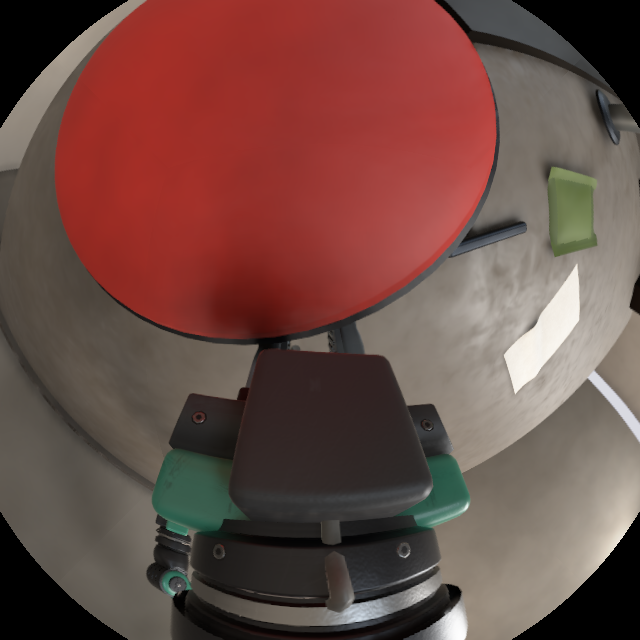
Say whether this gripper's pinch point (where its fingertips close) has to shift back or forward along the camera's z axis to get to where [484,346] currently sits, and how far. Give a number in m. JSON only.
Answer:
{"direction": "forward", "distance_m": 0.049}

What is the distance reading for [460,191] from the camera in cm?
5.2

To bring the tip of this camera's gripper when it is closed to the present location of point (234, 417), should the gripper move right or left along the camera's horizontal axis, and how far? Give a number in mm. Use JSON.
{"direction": "left", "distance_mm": 17}

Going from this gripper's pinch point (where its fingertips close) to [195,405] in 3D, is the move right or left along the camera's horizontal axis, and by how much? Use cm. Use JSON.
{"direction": "left", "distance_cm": 2.9}

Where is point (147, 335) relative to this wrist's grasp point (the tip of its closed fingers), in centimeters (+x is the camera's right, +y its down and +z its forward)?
(-17.6, 3.1, 2.2)

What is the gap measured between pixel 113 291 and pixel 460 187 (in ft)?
0.43

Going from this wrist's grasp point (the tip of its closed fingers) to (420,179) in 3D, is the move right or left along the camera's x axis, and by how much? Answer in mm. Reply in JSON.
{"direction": "right", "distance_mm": 35}

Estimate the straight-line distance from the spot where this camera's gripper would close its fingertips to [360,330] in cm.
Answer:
5.7

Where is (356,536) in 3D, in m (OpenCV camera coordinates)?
(0.006, 0.037, 0.025)

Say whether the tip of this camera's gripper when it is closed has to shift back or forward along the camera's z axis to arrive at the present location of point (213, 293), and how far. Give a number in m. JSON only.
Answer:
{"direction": "back", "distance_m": 0.104}

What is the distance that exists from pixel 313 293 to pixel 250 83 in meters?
0.07

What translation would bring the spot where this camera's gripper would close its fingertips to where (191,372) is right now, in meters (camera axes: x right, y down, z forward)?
(-0.133, 0.072, 0.045)

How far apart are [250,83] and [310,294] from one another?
67mm

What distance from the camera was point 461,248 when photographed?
15.3cm

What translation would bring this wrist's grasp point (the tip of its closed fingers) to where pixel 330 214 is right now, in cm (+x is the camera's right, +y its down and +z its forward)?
(1.0, -1.3, -11.3)

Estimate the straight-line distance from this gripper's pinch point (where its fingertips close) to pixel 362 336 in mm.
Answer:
63

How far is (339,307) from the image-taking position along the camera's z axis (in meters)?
0.07

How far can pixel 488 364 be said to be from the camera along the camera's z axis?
0.760ft

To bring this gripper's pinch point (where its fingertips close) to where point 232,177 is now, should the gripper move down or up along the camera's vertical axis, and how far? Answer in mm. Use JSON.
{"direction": "up", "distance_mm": 23}

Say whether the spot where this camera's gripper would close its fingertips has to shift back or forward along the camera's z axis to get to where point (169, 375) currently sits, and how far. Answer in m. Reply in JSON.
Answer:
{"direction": "forward", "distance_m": 0.048}
